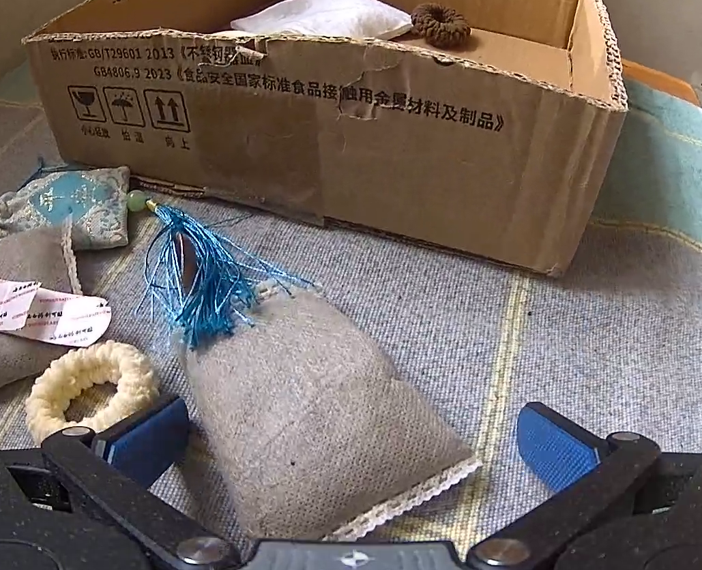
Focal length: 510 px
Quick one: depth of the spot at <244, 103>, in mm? 171 mm.
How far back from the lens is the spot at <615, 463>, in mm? 76 mm.
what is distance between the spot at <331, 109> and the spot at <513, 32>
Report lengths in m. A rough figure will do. 0.25 m.
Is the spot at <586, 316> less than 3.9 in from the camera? No.
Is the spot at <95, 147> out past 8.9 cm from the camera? Yes.
